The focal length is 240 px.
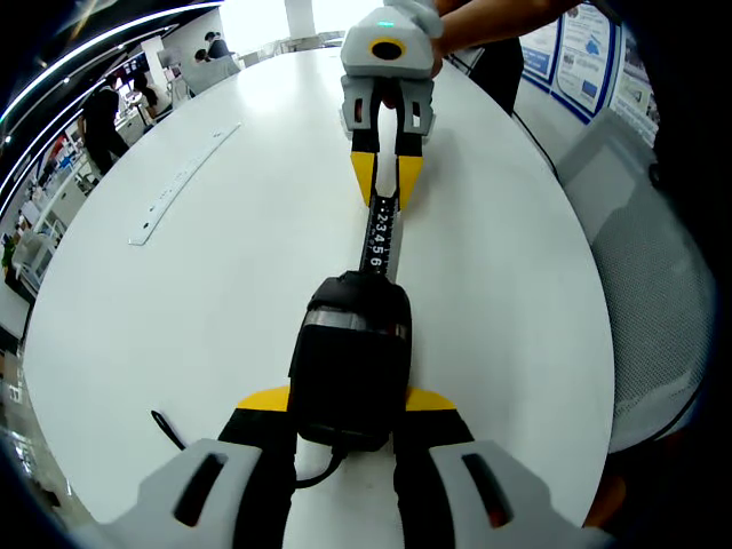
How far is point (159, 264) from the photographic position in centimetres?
20.1

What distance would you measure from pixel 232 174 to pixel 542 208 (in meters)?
0.401

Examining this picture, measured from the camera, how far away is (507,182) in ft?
0.813

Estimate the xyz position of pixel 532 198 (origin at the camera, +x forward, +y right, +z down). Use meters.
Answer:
(0.234, 0.226, -0.099)

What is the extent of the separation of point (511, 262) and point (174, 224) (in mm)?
370

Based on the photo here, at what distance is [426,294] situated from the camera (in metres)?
0.176

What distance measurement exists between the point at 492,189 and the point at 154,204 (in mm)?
464

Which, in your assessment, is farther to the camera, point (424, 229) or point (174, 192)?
point (174, 192)

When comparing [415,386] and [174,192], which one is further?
[174,192]

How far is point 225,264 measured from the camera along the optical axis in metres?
0.196

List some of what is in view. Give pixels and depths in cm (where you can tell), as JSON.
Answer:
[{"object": "short black strap", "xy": [167, 429]}, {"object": "black tape measure case", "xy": [349, 361], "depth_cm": 7.3}, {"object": "white power strip", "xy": [181, 181], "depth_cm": 27.9}]

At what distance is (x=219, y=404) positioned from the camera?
0.448 ft

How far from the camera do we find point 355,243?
202 mm

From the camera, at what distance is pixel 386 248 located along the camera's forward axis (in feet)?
0.602

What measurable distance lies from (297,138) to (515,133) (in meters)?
0.410

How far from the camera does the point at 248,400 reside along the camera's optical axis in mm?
85

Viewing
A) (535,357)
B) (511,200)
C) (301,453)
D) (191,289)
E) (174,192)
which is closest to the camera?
(301,453)

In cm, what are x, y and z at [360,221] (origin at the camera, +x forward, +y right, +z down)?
(21.4, 0.5, -5.0)
